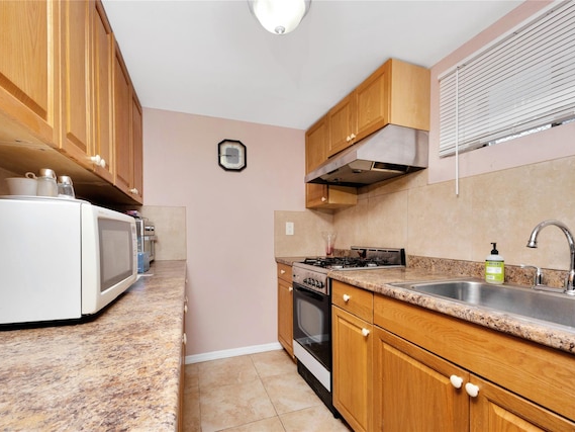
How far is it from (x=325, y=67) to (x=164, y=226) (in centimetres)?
180

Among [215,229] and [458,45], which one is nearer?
[458,45]

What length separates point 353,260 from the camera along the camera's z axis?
6.99ft

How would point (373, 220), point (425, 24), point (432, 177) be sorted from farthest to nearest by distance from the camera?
point (373, 220) > point (432, 177) > point (425, 24)

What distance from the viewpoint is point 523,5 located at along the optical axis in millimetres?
1196

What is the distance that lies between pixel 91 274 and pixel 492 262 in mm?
1574

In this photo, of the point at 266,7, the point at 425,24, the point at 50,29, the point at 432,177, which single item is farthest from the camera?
the point at 432,177

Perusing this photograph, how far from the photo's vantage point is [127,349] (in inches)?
24.0

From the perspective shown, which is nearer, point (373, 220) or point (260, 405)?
point (260, 405)

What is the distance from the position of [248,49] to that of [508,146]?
149 centimetres

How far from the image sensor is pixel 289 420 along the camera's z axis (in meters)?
1.60

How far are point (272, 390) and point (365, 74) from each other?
7.61ft

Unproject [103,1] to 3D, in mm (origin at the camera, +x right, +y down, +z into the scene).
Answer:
(-845, -988, 1242)

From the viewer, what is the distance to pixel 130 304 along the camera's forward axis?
100 cm

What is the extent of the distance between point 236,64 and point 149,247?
4.88 feet

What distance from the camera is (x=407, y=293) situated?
1.01 metres

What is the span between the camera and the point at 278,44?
150cm

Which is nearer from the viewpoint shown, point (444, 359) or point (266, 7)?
point (444, 359)

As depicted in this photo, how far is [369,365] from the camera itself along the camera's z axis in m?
1.26

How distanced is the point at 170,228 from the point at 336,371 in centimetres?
173

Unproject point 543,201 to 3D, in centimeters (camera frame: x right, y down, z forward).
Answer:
(112, -6, 112)

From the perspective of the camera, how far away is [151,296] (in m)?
1.09

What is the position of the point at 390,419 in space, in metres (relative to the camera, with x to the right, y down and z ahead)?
(0.44, 0.87, 1.12)
